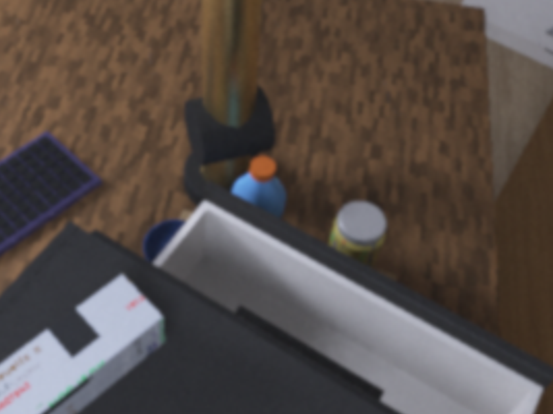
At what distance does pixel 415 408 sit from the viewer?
0.821 metres

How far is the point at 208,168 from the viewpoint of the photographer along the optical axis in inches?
42.13

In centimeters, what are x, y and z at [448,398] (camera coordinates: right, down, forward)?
(17.4, 19.6, 83.2)

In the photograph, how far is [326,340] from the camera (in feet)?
2.801

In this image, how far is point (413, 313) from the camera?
77.3 centimetres

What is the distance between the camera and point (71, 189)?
3.555 feet

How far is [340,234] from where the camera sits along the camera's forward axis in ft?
3.120

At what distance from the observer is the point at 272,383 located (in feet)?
1.788

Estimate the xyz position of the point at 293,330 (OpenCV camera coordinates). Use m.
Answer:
(0.016, 0.133, 0.856)

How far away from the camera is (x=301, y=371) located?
1.813 feet

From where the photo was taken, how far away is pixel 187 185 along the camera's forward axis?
3.590ft
